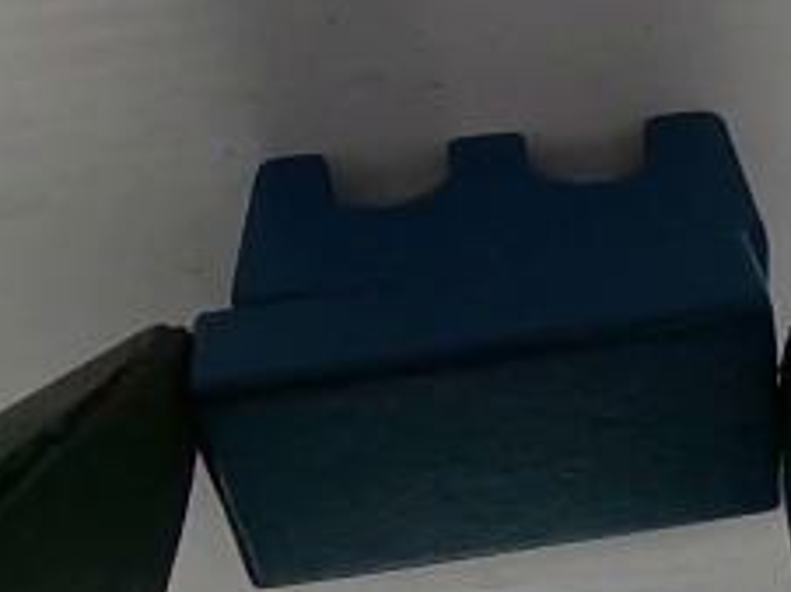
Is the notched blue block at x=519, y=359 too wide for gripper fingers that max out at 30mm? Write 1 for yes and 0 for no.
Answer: 1
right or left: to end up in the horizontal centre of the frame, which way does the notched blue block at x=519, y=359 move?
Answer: Left.
